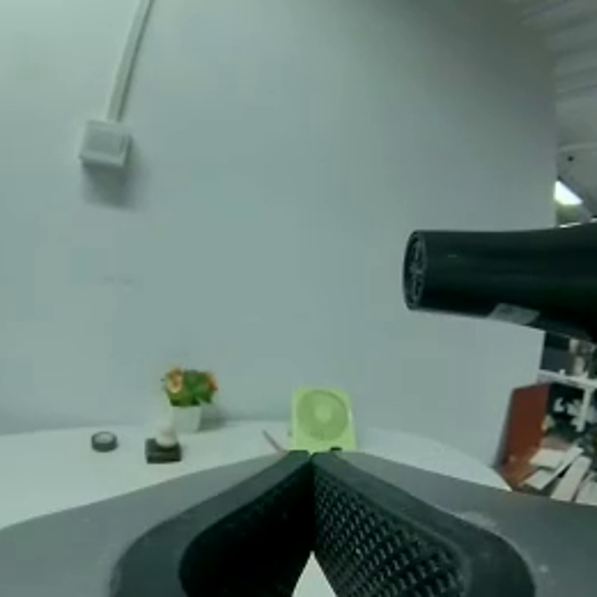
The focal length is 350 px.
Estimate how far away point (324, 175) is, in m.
0.87
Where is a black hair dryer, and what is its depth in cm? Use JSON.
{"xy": [556, 272], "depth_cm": 16.2}
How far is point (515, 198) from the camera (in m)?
1.31
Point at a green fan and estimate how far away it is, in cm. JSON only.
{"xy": [322, 419], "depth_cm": 70.0}
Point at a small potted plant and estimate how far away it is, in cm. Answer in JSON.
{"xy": [187, 391], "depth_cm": 67.5}
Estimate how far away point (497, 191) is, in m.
1.24
